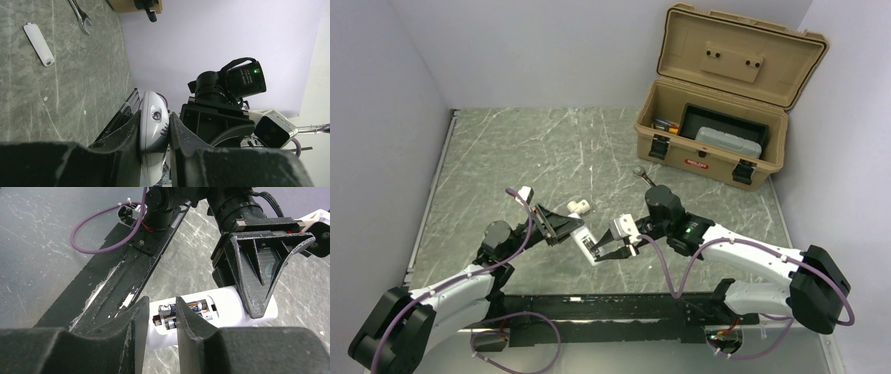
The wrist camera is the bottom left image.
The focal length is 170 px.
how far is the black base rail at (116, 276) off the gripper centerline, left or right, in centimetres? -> left by 10.1
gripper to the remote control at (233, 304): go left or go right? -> right
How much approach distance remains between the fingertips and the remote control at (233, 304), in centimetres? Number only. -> 0.6
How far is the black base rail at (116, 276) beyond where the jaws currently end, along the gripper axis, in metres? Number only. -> 0.148
